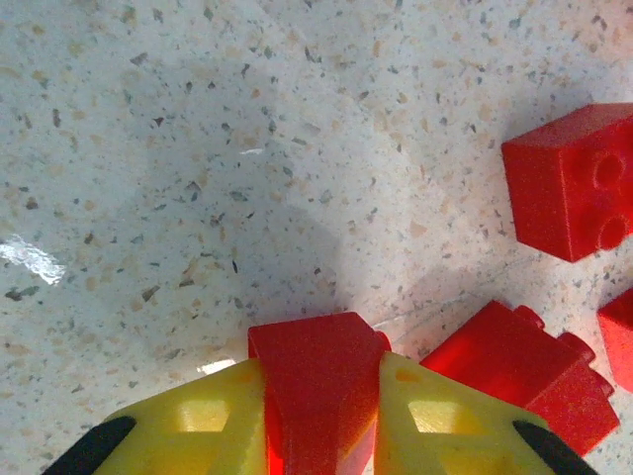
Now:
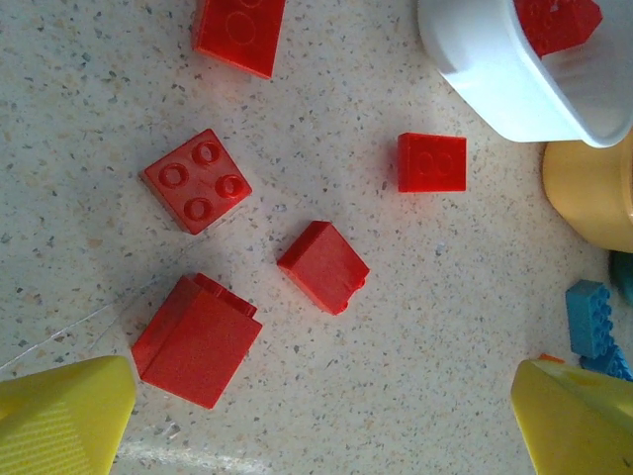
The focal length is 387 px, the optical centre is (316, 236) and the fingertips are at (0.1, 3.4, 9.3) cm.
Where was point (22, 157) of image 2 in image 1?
[382, 85]
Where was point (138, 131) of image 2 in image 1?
[526, 80]
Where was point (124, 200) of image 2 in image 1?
[471, 178]
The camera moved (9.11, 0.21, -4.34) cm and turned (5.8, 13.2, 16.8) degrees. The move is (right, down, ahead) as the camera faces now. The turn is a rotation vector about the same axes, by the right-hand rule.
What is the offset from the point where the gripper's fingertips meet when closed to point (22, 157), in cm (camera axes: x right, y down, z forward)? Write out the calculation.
Same point in image 1: (382, 85)
Lens distortion: small
Corrected for the turn = (382, 85) rotated by (-5.8, -13.2, -16.8) degrees = (253, 129)
Shift in x = 253 − 22 = 231 px
Pixels from centre = 253 − 316 = -63 px
Depth = (focal length × move right − pixels from centre × move ahead) / shift = (387 × 9.11 − (-63) × (-4.34)) / 231 = (3525.57 − 273.42) / 231 = 3252.15 / 231 = 14.1 cm
Right of the camera ≈ -10.9 cm
Down from the camera ≈ -2.9 cm
Offset = (right, down, depth) − fingertips = (-10.9, -2.9, 14.1) − (0.1, 3.4, 9.3) = (-11.0, -6.3, 4.8) cm
Would the fingertips close on that exact spot? no
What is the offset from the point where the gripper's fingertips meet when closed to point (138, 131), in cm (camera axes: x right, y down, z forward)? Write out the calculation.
Same point in image 1: (526, 80)
Lens distortion: small
Corrected for the turn = (526, 80) rotated by (-5.8, -13.2, -16.8) degrees = (376, 98)
Shift in x = 376 − 138 = 238 px
Pixels from centre = 376 − 316 = 60 px
Depth = (focal length × move right − pixels from centre × move ahead) / shift = (387 × 9.11 − 60 × (-4.34)) / 238 = (3525.57 − (-260.4)) / 238 = 3785.97 / 238 = 15.9 cm
Right of the camera = (x − centre x) × depth / focal length = (138 − 316) × 15.9 / 387 = -7.3 cm
Down from the camera = (y − centre y) × depth / focal length = (131 − 236) × 15.9 / 387 = -4.3 cm
Offset = (right, down, depth) − fingertips = (-7.3, -4.3, 15.9) − (0.1, 3.4, 9.3) = (-7.4, -7.7, 6.6) cm
Would the fingertips close on that exact spot? no
